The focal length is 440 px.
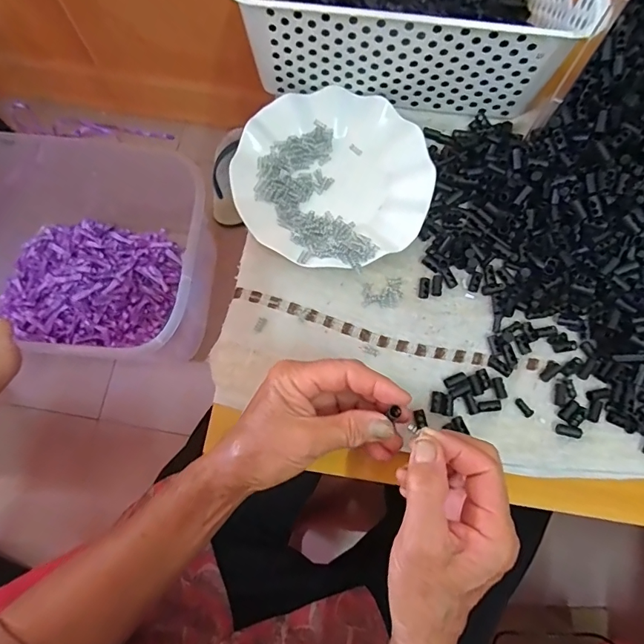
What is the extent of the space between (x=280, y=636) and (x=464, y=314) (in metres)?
0.333

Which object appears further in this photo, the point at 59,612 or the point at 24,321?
the point at 24,321

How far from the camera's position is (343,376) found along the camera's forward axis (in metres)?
0.295

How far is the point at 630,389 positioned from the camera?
14.44 inches

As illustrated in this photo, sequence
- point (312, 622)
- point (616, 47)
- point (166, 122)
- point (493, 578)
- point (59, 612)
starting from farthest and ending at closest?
1. point (166, 122)
2. point (312, 622)
3. point (616, 47)
4. point (59, 612)
5. point (493, 578)

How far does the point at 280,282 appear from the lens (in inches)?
15.94

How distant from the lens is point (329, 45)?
38.1cm

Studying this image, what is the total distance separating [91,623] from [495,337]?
0.375 m

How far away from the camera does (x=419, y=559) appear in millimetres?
251

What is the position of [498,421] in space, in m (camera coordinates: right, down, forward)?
(0.149, 0.083, 0.370)

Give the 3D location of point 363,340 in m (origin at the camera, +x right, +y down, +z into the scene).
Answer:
(0.037, 0.016, 0.391)

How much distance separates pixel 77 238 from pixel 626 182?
2.996 ft

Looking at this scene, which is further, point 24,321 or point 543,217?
point 24,321

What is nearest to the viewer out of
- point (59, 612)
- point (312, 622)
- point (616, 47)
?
point (59, 612)

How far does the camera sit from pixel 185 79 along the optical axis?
89.1cm

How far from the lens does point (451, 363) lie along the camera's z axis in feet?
1.254

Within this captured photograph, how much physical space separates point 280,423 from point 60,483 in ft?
2.754

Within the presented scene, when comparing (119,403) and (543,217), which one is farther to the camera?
(119,403)

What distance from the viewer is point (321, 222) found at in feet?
1.337

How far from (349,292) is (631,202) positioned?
0.805 ft

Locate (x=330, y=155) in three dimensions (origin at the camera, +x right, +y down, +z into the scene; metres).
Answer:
(0.008, -0.164, 0.433)

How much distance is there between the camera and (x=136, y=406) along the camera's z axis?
3.009 ft

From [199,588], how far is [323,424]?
9.15 inches
